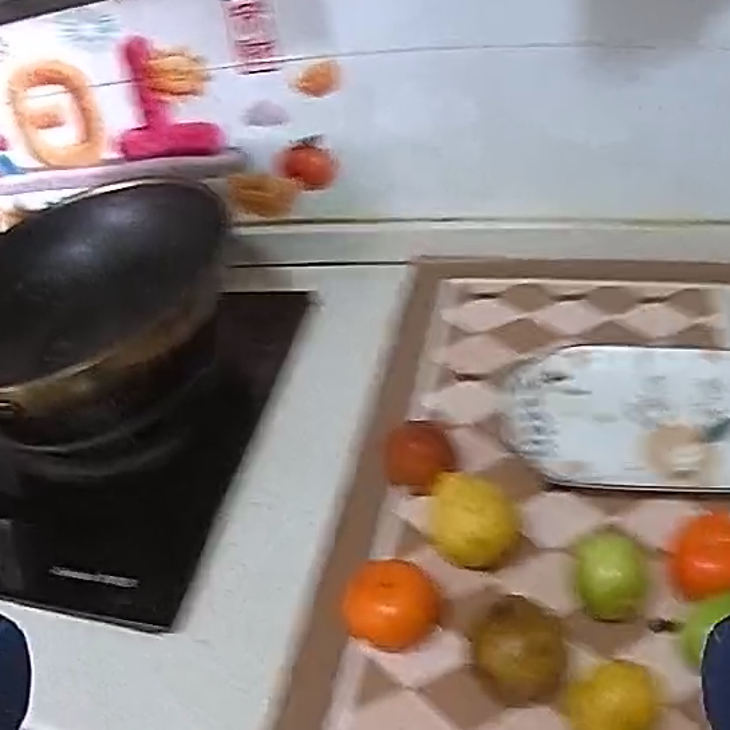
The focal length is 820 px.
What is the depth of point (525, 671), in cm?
44.8
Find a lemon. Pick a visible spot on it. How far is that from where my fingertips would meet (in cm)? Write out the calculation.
Where the fingertips would meet: at (360, 589), depth ~ 13.1 cm
Lemon: at (472, 515), depth ~ 52.8 cm
Forward = object depth - fingertip depth = 52.8 - 13.1 = 39.7 cm
Right of the fingertips ~ 7.3 cm
Down from the fingertips ~ 5.6 cm
Straight-line distance = sqrt(forward**2 + right**2 + down**2) = sqrt(39.7**2 + 7.3**2 + 5.6**2) = 40.8 cm
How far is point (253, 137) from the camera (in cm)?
80.6
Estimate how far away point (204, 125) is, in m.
0.804
